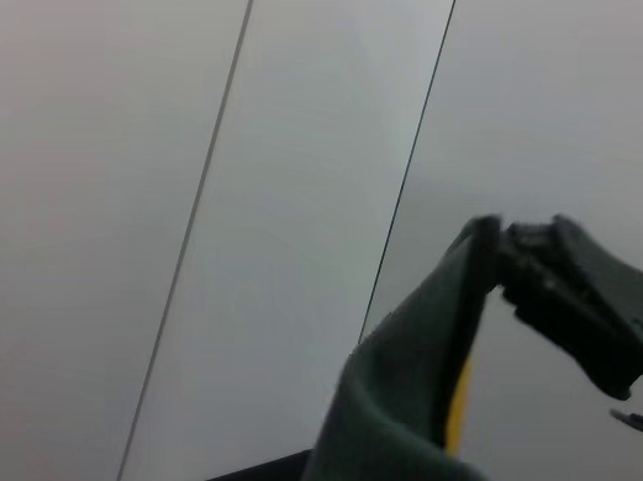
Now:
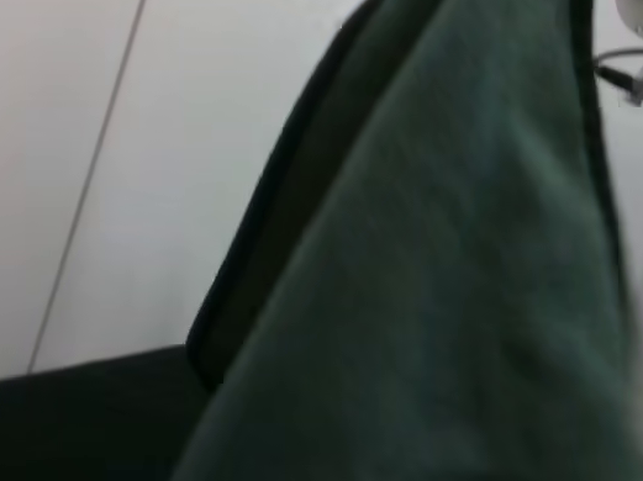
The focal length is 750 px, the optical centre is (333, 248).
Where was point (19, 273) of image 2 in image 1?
[106, 407]
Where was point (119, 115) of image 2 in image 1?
[192, 257]
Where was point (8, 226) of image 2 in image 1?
[97, 365]
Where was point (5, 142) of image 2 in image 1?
[95, 292]
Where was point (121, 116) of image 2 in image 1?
[194, 258]
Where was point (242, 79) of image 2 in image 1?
[300, 212]
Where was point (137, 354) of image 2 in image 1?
[212, 477]
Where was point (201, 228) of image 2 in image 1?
[268, 351]
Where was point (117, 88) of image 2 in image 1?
[191, 233]
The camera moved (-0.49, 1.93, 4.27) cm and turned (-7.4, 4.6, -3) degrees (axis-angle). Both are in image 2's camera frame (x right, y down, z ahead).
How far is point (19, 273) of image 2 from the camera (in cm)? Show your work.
Same point in image 1: (106, 407)
Lens distortion: small
Without the rotation = (106, 407) rotated by (7.4, -4.6, 3) degrees = (38, 297)
Parallax in y = 297 - 273 = 24 px
Pixels from centre = 297 - 248 = 49 px
Depth = (focal length * move down - pixels from centre * move ahead) / parallax = (750 * 1.93 - 49 * 4.27) / 24 = (1447.5 - 209.23) / 24 = 1238.27 / 24 = 51.6 cm
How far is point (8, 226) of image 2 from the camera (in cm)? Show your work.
Same point in image 1: (97, 365)
Lens distortion: small
Without the rotation = (97, 365) rotated by (7.4, -4.6, 3) degrees = (28, 255)
Parallax in y = 255 - 226 = 29 px
Pixels from centre = 255 - 248 = 7 px
Depth = (focal length * move down - pixels from centre * move ahead) / parallax = (750 * 1.93 - 7 * 4.27) / 29 = (1447.5 - 29.89) / 29 = 1417.61 / 29 = 48.9 cm
